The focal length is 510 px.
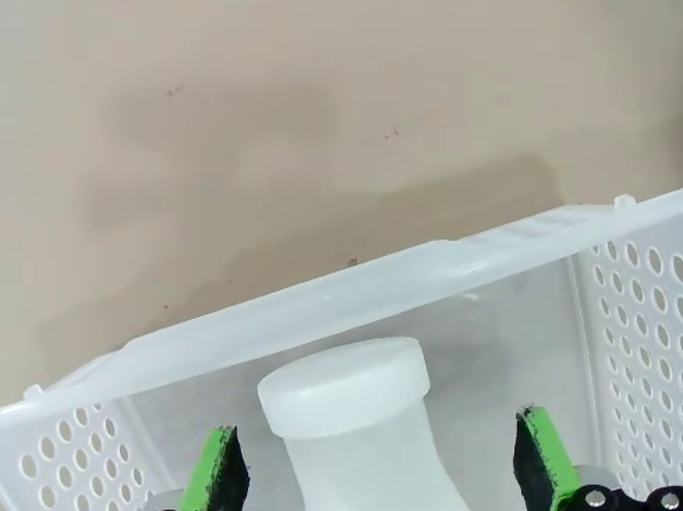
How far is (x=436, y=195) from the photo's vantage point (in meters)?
0.170

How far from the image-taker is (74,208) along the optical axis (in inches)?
6.73

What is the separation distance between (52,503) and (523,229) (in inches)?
6.80

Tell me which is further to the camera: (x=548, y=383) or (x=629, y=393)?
(x=548, y=383)

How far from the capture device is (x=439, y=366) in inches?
7.02

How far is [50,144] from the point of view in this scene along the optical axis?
6.55 inches

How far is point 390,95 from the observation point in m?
0.164

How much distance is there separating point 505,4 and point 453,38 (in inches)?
0.94

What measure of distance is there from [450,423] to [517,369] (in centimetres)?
3.3

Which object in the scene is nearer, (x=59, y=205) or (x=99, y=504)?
(x=99, y=504)

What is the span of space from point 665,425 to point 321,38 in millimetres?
173

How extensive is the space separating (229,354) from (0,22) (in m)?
0.173

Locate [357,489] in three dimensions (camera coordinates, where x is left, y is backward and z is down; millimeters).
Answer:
(-4, -132, 66)

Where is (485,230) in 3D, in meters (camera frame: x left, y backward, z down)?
(-0.050, -0.172, -0.009)

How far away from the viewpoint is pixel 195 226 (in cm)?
17.2

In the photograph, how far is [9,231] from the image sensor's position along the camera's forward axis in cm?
17.2

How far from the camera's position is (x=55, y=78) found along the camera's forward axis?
162 millimetres

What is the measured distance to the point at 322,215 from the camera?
0.171 m

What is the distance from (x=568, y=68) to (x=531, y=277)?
0.254 ft

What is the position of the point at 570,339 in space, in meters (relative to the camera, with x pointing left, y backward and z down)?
(-0.086, -0.175, 0.031)
